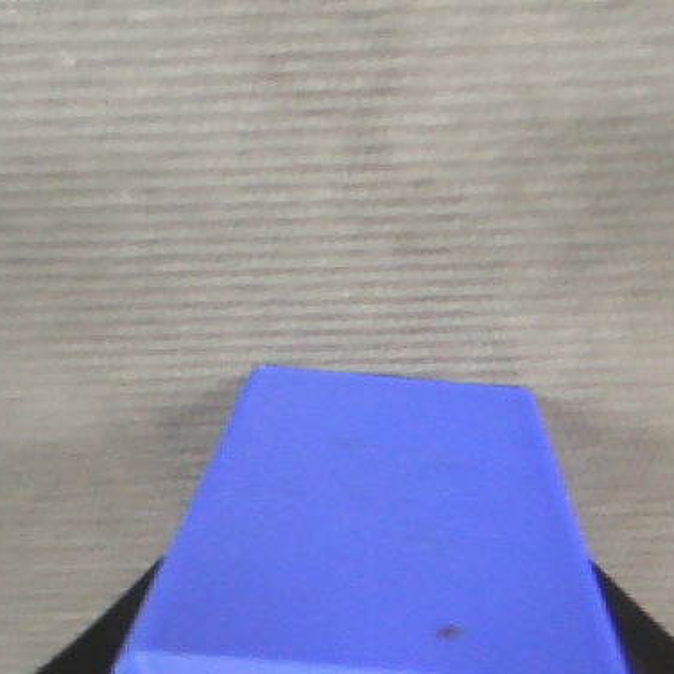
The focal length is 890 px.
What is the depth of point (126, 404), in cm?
14.6
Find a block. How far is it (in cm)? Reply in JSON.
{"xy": [371, 664], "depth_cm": 8.2}
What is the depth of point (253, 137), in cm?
12.9
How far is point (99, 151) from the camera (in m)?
0.13
